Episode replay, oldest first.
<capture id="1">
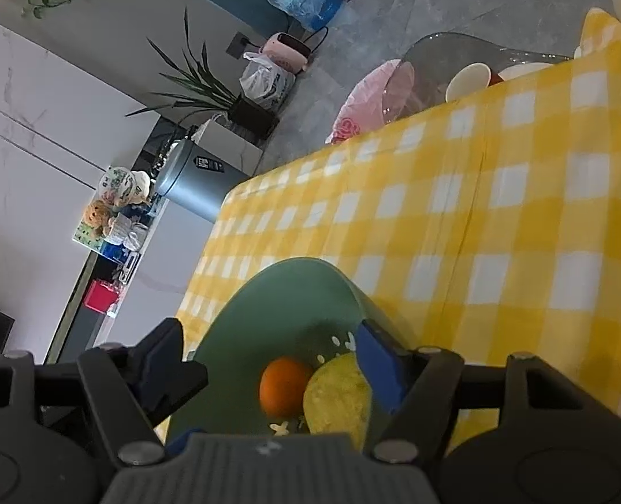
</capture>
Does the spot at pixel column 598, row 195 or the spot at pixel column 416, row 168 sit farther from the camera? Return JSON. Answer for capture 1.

{"answer": "spot at pixel column 416, row 168"}

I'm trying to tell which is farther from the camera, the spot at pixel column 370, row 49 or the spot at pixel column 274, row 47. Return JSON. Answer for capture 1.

{"answer": "spot at pixel column 274, row 47"}

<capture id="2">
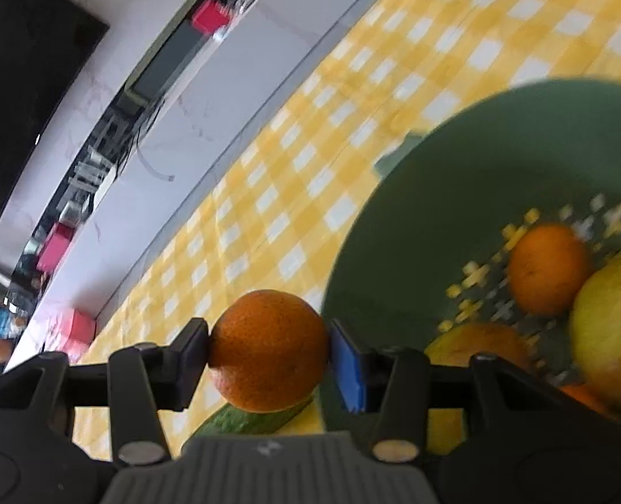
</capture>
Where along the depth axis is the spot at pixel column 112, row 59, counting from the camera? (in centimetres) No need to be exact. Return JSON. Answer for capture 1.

{"answer_cm": 187}

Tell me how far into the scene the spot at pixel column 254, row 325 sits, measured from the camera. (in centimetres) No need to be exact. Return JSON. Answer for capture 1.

{"answer_cm": 31}

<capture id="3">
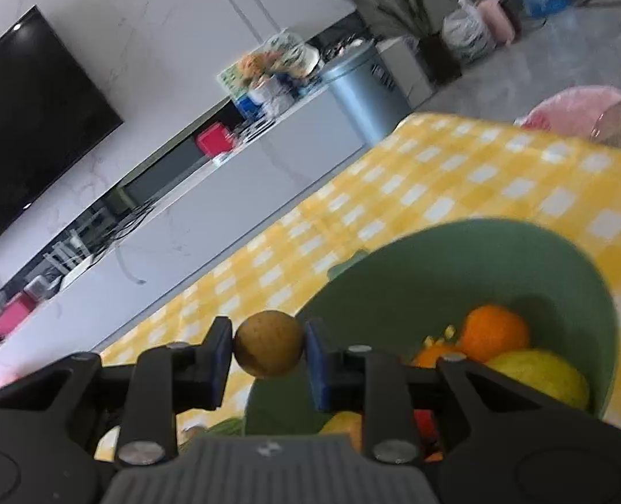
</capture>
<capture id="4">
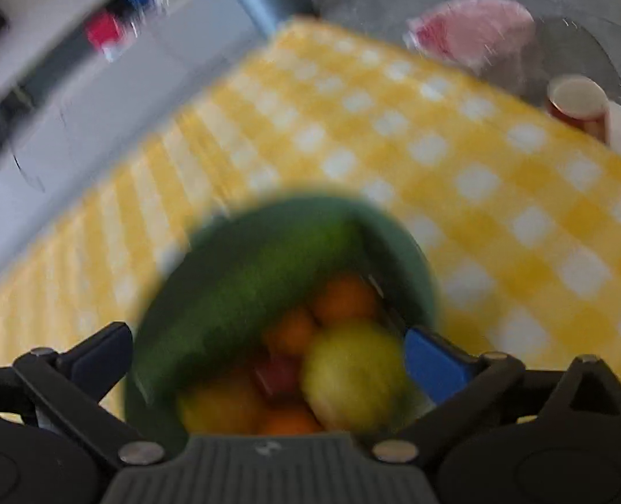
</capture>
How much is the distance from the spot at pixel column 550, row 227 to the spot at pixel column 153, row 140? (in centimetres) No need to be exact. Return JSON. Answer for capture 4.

{"answer_cm": 50}

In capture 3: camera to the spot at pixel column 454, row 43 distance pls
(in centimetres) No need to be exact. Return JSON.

{"answer_cm": 181}

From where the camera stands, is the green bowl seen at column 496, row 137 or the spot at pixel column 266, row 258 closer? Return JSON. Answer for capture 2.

{"answer": "green bowl seen at column 496, row 137"}

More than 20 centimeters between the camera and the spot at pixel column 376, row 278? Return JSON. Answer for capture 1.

{"answer": true}

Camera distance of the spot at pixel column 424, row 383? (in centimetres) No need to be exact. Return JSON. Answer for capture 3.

{"answer_cm": 9}

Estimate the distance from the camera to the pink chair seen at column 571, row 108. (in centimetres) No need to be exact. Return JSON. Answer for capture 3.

{"answer_cm": 74}

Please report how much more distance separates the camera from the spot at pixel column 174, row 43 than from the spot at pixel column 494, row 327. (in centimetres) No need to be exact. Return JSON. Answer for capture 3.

{"answer_cm": 148}

